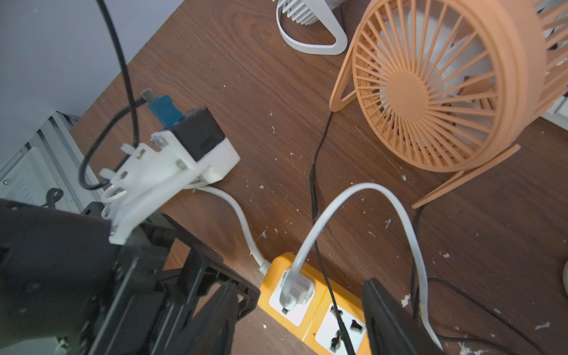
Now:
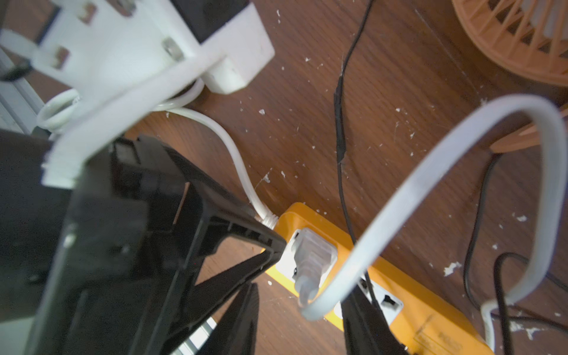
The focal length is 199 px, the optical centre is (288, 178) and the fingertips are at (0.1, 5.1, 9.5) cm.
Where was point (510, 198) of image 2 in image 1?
[435, 241]
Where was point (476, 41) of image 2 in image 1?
[386, 145]
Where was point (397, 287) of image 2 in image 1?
[360, 311]
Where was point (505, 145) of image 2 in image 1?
[422, 204]
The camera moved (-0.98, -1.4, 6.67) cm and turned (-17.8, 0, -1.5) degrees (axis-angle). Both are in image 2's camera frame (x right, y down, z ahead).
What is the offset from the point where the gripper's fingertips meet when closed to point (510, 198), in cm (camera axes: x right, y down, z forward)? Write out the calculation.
Match in image 1: (435, 241)
Lens distortion: small
Without the rotation = (435, 241) rotated by (17.8, 0, 1.5) degrees = (427, 181)
Disparity in x = 427 − 510 = -83 px
Pixels from centre = 427 − 288 = 139 px
Depth = (focal length × move right − pixels from centre × move ahead) / disparity = (199 × (-0.98) − 139 × 6.67) / (-83) = (-195.02 − 927.13) / (-83) = -1122.15 / (-83) = 13.5 cm
Right of the camera = (x − centre x) × depth / focal length = (510 − 288) × 13.5 / 199 = 15.1 cm
Down from the camera = (y − centre y) × depth / focal length = (198 − 178) × 13.5 / 199 = 1.4 cm
Offset = (right, down, depth) − fingertips = (15.1, 1.4, 13.5) − (0.1, 5.1, 9.5) = (15.0, -3.7, 4.0) cm
Between the fingers? no
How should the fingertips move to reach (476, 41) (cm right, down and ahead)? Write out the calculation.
Match in image 1: (386, 145)
Lens distortion: small
Without the rotation = (386, 145) rotated by (17.8, 0, 1.5) degrees = (398, 79)
Disparity in x = 398 − 476 = -78 px
Pixels from centre = 398 − 288 = 110 px
Depth = (focal length × move right − pixels from centre × move ahead) / disparity = (199 × (-0.98) − 110 × 6.67) / (-78) = (-195.02 − 733.7) / (-78) = -928.72 / (-78) = 11.9 cm
Right of the camera ≈ 11.2 cm
Down from the camera ≈ -7.7 cm
Offset = (right, down, depth) − fingertips = (11.2, -7.7, 11.9) − (0.1, 5.1, 9.5) = (11.1, -12.8, 2.4) cm
Between the fingers? no
